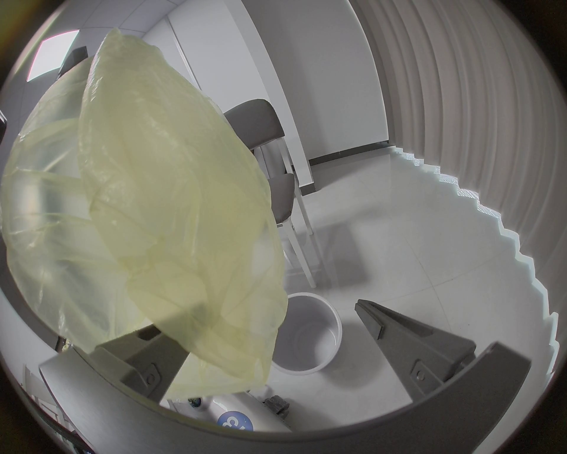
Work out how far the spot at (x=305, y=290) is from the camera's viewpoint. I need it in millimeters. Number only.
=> 697
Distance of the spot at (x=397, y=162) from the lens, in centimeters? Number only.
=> 127.7
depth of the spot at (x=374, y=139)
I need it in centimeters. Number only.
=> 159.1
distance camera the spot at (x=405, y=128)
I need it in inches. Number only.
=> 44.2
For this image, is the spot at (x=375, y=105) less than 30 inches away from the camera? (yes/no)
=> No
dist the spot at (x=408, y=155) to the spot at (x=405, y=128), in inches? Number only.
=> 12.1
